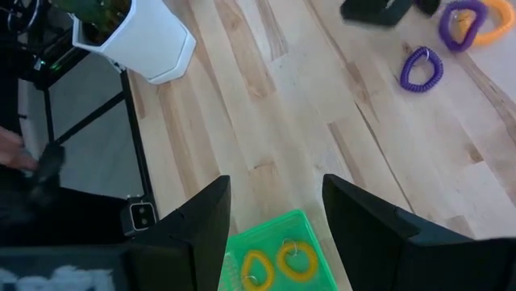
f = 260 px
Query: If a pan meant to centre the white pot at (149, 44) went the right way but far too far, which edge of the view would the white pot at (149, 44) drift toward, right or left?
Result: right
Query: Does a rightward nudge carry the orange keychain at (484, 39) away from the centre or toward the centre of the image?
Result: away from the centre
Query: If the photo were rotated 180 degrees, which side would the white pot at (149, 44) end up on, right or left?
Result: right
